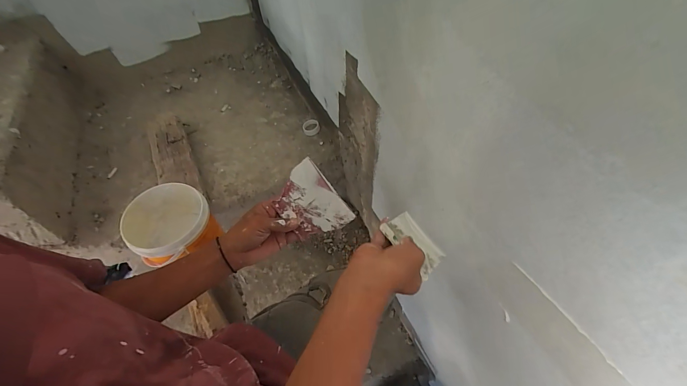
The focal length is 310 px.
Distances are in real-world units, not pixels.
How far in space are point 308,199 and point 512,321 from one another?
1.201 feet

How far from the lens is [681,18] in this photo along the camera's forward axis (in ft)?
0.615

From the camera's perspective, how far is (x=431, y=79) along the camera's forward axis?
41.8cm

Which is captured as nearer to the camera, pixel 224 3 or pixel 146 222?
pixel 146 222

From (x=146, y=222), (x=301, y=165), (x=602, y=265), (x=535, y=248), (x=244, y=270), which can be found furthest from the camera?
(x=244, y=270)

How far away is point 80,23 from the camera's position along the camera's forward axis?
3.297 ft

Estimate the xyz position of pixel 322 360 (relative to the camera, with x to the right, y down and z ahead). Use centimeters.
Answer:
(-2.2, 17.2, 31.3)

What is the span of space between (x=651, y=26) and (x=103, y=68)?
141.6 centimetres

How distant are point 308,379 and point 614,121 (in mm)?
353

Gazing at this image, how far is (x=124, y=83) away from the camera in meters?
1.118

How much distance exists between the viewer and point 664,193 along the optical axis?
0.233 m

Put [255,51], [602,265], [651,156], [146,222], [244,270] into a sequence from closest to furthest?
[651,156] → [602,265] → [146,222] → [244,270] → [255,51]

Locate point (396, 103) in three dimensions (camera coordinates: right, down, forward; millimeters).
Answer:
(100, -169, 576)

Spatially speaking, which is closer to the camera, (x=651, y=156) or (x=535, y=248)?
(x=651, y=156)

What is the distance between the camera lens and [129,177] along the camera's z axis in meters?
0.900

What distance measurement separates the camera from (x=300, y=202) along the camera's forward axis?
0.507 m

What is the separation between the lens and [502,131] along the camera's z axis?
35.3 cm

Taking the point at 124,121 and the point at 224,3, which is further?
the point at 224,3

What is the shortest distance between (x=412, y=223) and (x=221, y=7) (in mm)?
1190

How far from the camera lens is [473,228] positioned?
1.514 ft

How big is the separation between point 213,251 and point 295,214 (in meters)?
0.140

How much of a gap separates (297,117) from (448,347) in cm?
82.2

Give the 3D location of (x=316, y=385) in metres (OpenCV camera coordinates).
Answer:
(-0.026, 0.189, 0.300)
